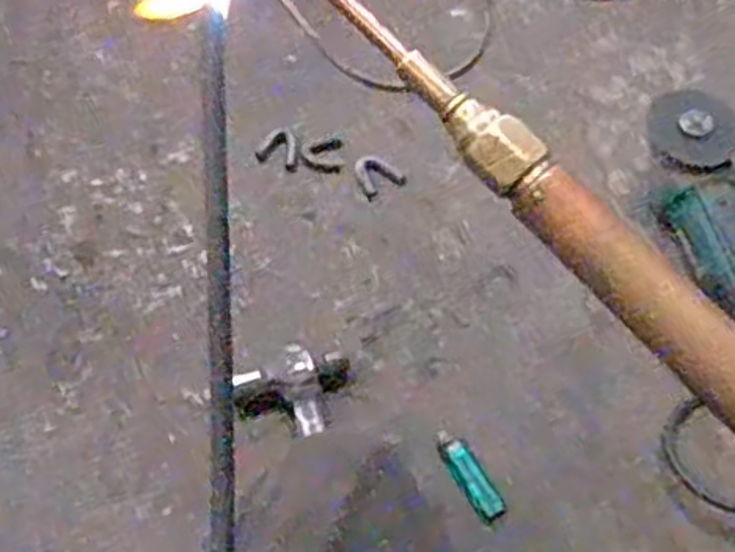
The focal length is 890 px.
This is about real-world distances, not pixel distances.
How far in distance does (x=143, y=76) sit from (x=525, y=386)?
539mm

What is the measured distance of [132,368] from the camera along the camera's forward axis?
0.859m

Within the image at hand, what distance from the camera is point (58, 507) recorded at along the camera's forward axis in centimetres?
80.3

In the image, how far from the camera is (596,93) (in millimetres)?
1006

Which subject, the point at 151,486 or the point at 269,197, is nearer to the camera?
the point at 151,486

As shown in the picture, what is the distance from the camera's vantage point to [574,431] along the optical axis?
0.863m

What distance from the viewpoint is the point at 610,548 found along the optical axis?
2.650ft

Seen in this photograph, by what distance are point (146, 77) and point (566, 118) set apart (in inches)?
18.63

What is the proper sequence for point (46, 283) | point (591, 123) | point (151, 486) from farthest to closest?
1. point (591, 123)
2. point (46, 283)
3. point (151, 486)

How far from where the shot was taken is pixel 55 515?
0.800 metres

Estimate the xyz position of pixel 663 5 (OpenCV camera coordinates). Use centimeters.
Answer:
(34.3, -31.6, 106.3)

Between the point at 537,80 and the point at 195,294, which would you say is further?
the point at 537,80

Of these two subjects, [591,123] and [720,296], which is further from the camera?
[591,123]

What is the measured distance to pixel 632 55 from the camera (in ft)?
3.399

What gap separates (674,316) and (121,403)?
2.038 ft

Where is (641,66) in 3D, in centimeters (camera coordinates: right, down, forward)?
(30.6, -23.6, 102.7)

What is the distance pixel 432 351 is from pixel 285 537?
0.291 meters

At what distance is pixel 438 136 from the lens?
0.988m

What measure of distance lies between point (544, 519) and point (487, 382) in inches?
5.15

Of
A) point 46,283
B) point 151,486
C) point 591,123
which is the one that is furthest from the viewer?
point 591,123

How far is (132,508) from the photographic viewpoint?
0.797 meters

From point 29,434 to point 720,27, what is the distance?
34.33 inches

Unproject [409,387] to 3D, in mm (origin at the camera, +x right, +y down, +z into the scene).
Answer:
(38, 103, 855)
